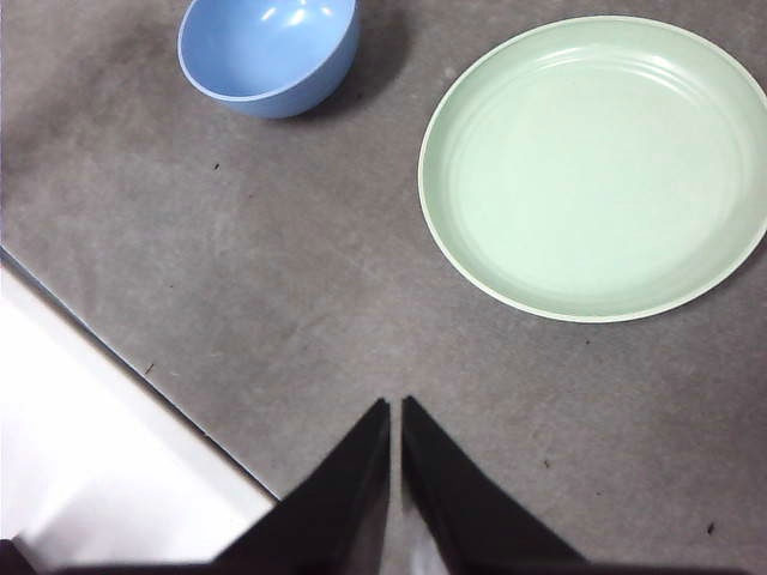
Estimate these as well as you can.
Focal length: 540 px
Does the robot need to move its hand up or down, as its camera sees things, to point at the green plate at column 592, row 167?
up
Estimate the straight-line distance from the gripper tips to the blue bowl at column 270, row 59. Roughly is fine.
about 0.38 m
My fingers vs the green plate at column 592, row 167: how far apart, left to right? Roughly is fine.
right by 0.12 m
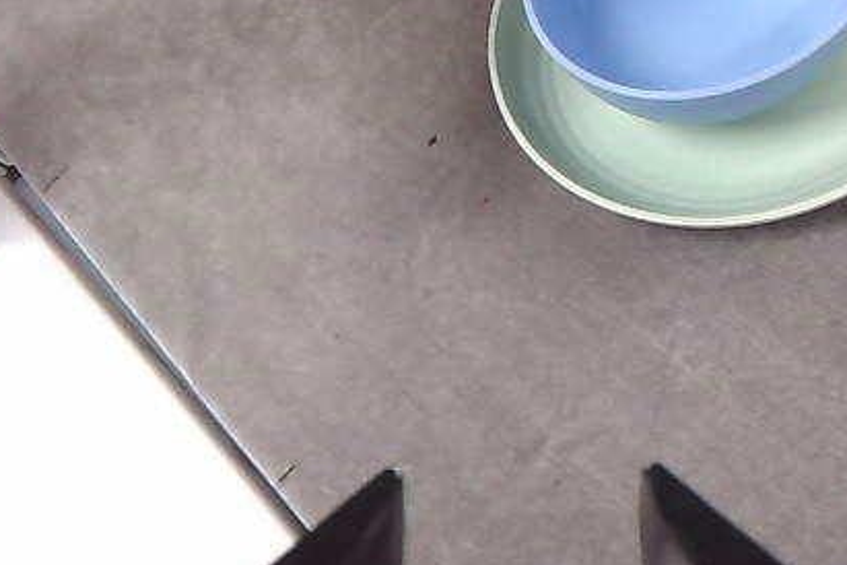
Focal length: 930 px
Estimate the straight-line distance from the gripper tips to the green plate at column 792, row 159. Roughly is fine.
about 0.27 m
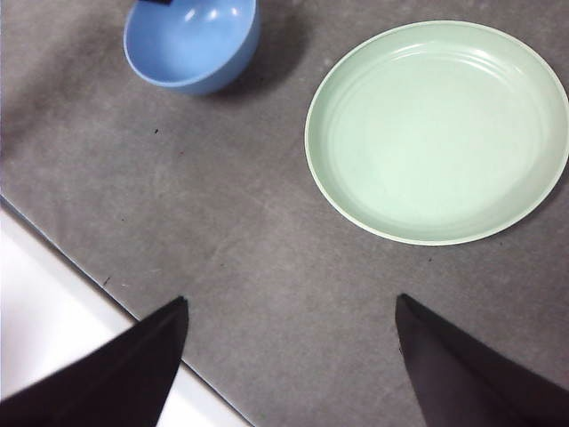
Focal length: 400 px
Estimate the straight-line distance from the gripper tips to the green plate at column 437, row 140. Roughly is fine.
about 0.26 m
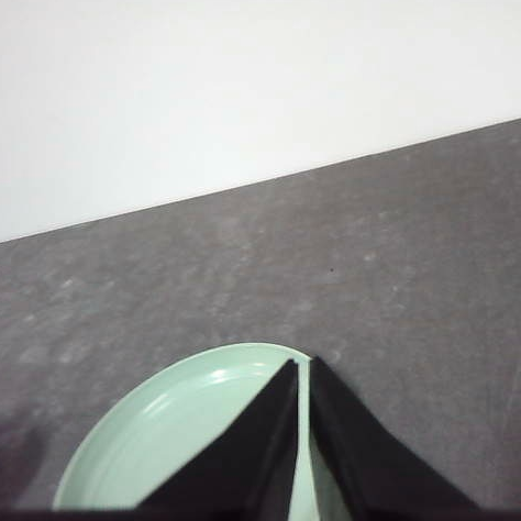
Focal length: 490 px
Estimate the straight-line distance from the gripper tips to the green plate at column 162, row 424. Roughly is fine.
about 0.31 m
